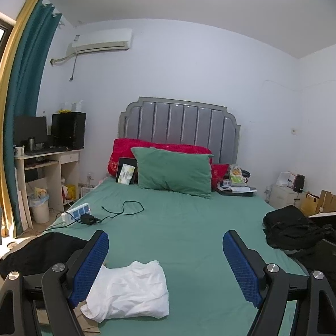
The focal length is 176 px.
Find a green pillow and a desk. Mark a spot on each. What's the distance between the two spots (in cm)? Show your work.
Green pillow: pixel (173, 171), depth ≈ 136.8 cm
Desk: pixel (48, 163), depth ≈ 142.6 cm
Difference in the image plane ≈ 120.9 cm
Depth difference = 142.6 − 136.8 = 5.8 cm
Distance = √(difference in the image plane² + depth difference²) = √(120.9² + 5.8²) = 121.0 cm
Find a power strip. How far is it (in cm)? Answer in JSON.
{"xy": [77, 211], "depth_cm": 77.1}
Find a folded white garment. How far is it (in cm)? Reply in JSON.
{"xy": [131, 291], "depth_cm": 39.9}
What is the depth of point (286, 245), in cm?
63.0
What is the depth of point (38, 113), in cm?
153.0
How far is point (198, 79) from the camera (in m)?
1.758
